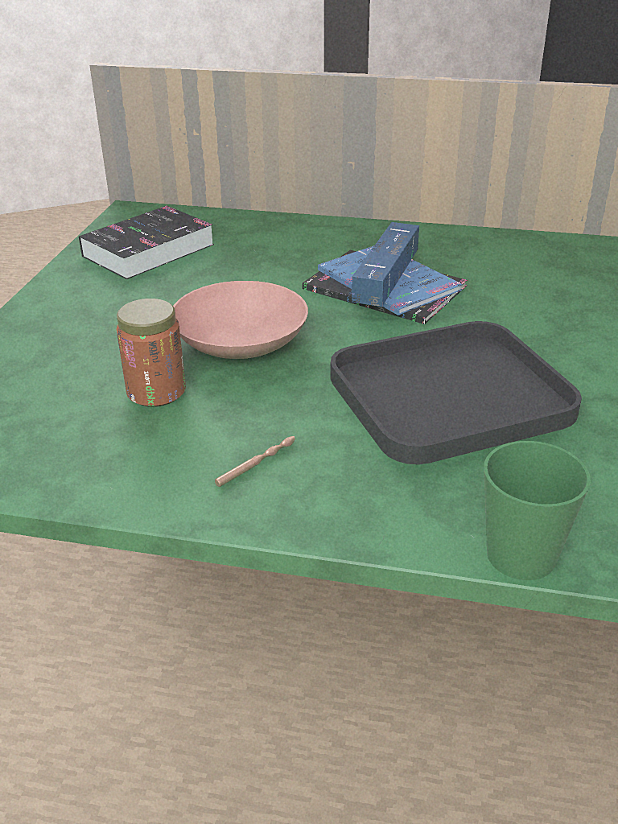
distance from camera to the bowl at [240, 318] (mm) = 1185
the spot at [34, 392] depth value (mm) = 1049
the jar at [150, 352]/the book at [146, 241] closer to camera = jar
